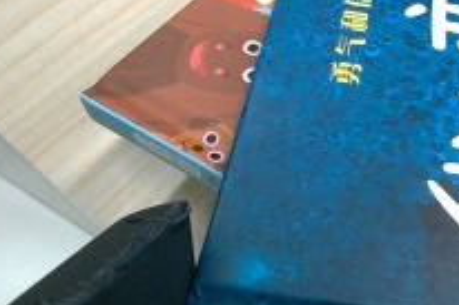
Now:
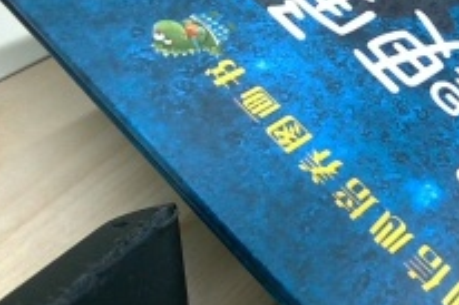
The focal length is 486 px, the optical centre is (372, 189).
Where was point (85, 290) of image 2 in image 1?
on the gripper
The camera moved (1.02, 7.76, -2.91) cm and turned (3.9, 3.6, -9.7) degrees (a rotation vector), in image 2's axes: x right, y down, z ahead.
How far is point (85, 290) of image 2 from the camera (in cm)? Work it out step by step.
Match in image 1: it moves with the camera, so can't triangulate
Estimated depth ≈ 5.9 cm
